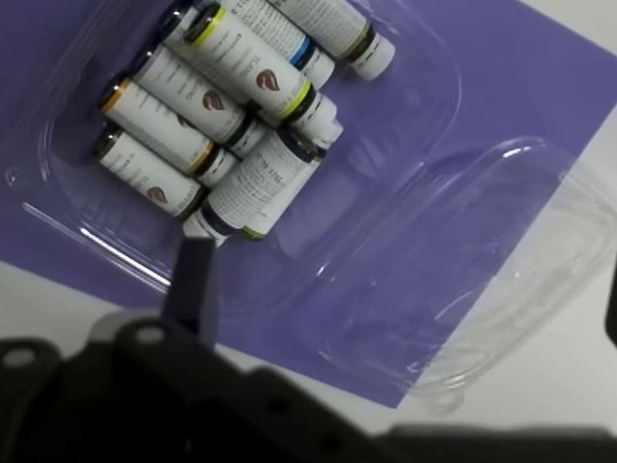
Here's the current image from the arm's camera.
Which object lies further away from the lens, the yellow-banded bottle at (251, 65) or the open lid at (557, 252)? Tell me briefly. The more distant is the open lid.
The purple mat at (527, 50) — depth? Tell me briefly. Depth: 391 millimetres.
What's the overall length of the open lid at (557, 252)? Tell me briefly. About 189 millimetres.
